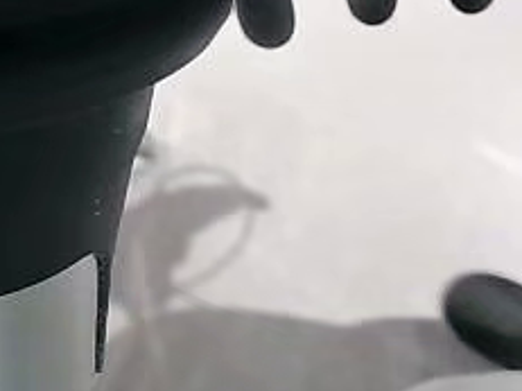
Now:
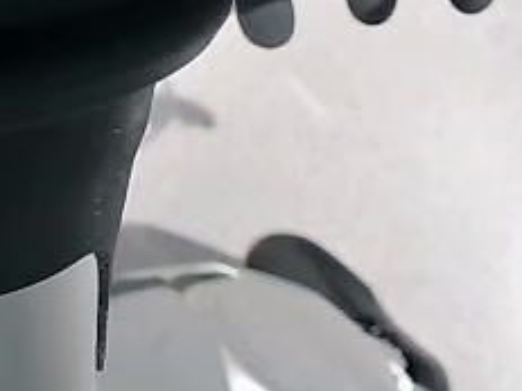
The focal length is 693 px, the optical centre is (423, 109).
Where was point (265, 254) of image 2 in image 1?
[459, 293]
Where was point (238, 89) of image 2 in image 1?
[396, 150]
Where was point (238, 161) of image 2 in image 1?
[413, 215]
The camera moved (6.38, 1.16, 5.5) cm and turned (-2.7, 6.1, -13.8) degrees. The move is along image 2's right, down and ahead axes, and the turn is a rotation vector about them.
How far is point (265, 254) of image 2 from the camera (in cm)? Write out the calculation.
Match in image 1: (459, 293)
Lens distortion: small
Without the rotation = (459, 293) rotated by (2.7, -6.1, 13.8) degrees = (345, 254)
Disparity in x = 345 − 265 = 80 px
Pixels from centre = 345 − 423 = -78 px
Depth = (focal length × move right − pixels from centre × move ahead) ÷ disparity = (693 × 6.38 − (-78) × 5.5) ÷ 80 = (4421.34 − (-429)) ÷ 80 = 4850.34 ÷ 80 = 60.6 cm
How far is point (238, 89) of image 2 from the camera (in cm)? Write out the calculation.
Match in image 1: (396, 150)
Lens distortion: small
Without the rotation = (396, 150) rotated by (2.7, -6.1, 13.8) degrees = (317, 101)
Disparity in x = 317 − 238 = 79 px
Pixels from centre = 317 − 423 = -106 px
Depth = (focal length × move right − pixels from centre × move ahead) ÷ disparity = (693 × 6.38 − (-106) × 5.5) ÷ 79 = (4421.34 − (-583)) ÷ 79 = 5004.34 ÷ 79 = 63.3 cm
